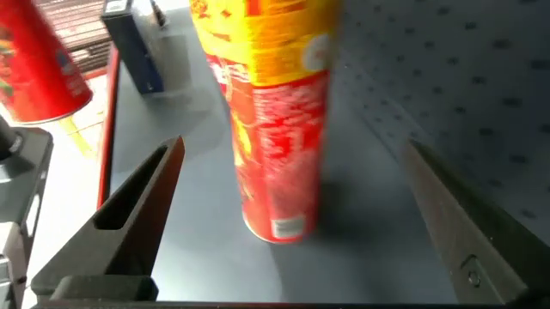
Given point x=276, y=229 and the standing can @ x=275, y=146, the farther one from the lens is point x=276, y=229.
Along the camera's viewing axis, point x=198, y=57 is 43.9 centimeters out.
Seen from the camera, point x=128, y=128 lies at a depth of 34.3 centimeters.
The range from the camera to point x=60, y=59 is 22.9 centimeters.
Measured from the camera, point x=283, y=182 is 17.0 centimeters away.
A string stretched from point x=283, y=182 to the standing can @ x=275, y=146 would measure 3.3 centimeters.
